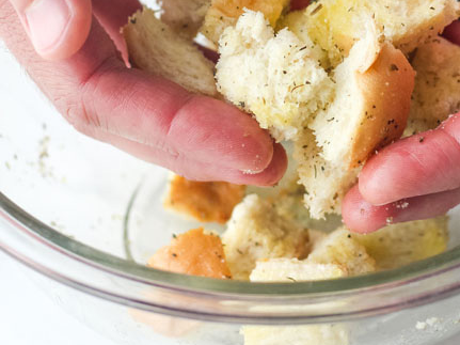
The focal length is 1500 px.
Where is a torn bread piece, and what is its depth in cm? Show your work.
Pixel: (353, 122)
Edge pixels: (308, 209), (394, 47)
Size in the image = √((394 - 308)² + (209 - 47)²) = 183 px
True size ≈ 4.4 cm
Depth = focal length · true size / size in the image = 1500 · 4.4 / 183 = 36.1 cm
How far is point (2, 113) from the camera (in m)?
0.405
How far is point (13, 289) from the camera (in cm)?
39.8
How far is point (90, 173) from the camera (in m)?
0.431
